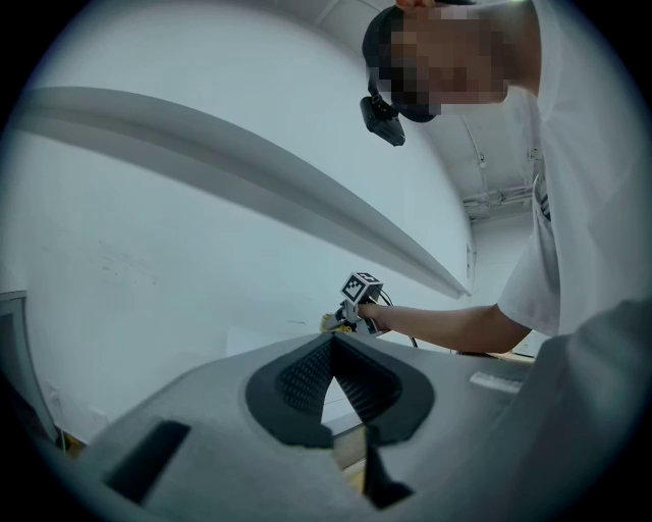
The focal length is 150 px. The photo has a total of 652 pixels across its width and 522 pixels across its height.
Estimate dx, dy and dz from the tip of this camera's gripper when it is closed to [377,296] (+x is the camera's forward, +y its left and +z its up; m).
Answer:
(0.285, -0.124, -0.043)

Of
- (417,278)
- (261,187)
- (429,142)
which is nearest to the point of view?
(261,187)

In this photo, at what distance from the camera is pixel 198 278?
38.3 centimetres

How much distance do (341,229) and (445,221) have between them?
123.8 cm

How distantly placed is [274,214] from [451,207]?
6.682 feet

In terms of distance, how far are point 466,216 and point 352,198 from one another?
3189 mm

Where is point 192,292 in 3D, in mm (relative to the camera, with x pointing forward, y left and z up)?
(369, 409, -96)

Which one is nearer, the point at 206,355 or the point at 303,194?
the point at 206,355

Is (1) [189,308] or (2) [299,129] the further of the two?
(2) [299,129]

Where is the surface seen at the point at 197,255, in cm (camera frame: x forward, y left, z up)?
(38.5, 39.9, 1.5)

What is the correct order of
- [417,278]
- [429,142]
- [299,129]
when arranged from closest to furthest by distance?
[299,129], [417,278], [429,142]

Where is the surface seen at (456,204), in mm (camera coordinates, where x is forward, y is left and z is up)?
(1807, -1902, 825)

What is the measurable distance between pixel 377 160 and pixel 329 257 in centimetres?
52.1

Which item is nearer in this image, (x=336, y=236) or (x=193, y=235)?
(x=193, y=235)

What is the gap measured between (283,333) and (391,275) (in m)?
0.712

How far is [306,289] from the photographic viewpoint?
589 millimetres

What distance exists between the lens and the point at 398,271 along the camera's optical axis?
0.977 m

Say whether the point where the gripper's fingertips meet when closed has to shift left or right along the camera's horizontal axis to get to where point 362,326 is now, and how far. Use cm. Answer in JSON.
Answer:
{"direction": "right", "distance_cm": 7.4}

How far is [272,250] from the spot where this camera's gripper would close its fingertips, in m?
0.471

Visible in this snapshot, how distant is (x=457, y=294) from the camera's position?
208.7cm

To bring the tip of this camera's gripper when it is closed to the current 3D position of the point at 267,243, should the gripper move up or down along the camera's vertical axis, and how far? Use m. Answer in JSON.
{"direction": "up", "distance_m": 0.113}

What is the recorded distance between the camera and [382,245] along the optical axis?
0.888 metres

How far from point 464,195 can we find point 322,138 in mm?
3093

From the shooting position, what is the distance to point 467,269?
6.460 feet

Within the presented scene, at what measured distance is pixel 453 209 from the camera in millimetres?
1604

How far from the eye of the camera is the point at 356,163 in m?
0.554

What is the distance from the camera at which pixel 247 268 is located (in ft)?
1.548
